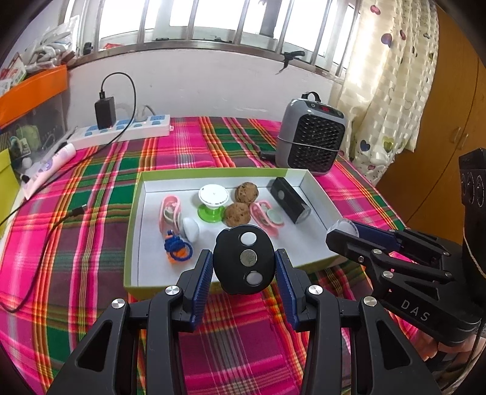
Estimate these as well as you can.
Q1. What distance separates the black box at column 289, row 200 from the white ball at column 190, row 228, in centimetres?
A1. It comes to 13.0 cm.

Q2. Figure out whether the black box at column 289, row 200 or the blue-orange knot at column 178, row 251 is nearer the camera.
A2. The blue-orange knot is in front.

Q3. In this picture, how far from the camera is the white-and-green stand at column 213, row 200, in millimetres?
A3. It's about 196 mm away.

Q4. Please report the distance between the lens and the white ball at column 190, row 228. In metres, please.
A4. It's 0.179 m away.

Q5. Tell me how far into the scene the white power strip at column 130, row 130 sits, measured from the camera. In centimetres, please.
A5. Roughly 31.2 cm.

